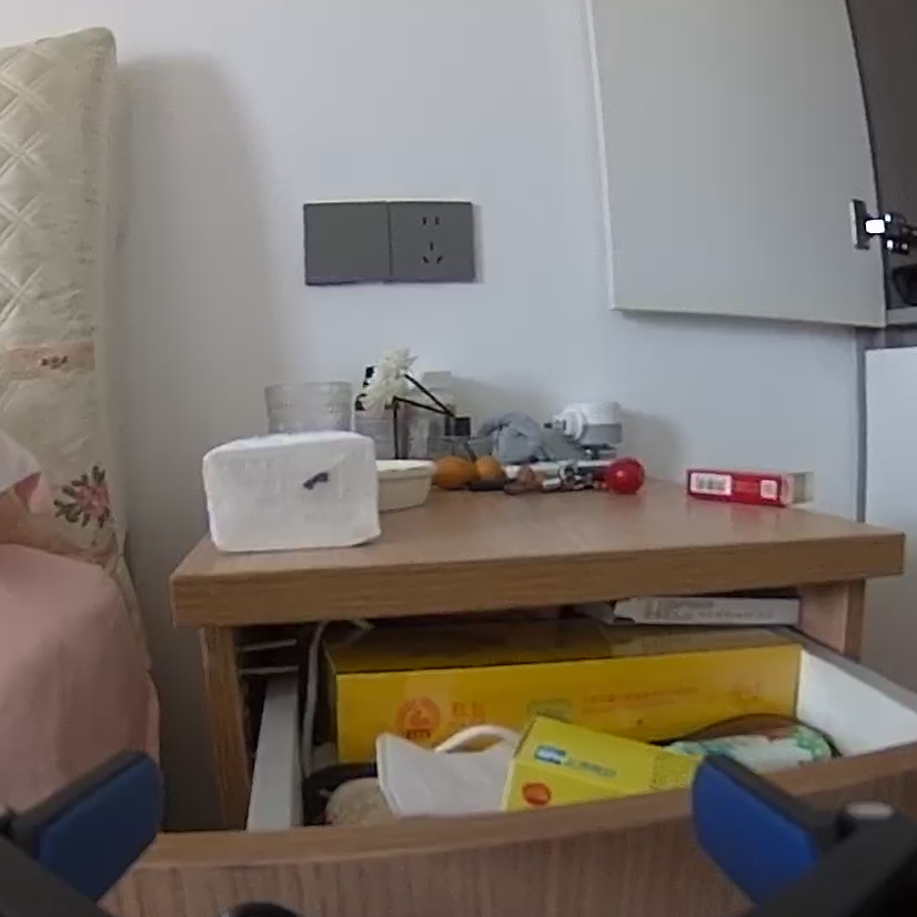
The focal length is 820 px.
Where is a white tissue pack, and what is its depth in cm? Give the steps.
Location: (293, 492)
Opposite edges: (206, 497), (378, 487)
Apparent size = sqrt((378 - 206)^2 + (497 - 487)^2) = 172 px
Actual size: about 8.9 cm
Depth = focal length * actual size / apparent size = 820 * 8.9 / 172 = 42.4 cm
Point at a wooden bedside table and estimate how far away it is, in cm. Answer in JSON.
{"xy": [532, 547], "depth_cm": 41.0}
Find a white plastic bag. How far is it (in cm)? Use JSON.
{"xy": [449, 775], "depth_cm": 35.5}
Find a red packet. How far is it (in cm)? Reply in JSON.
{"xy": [748, 486], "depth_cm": 55.6}
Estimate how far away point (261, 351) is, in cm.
77.9
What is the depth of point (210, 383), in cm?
77.7
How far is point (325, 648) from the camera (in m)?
0.431
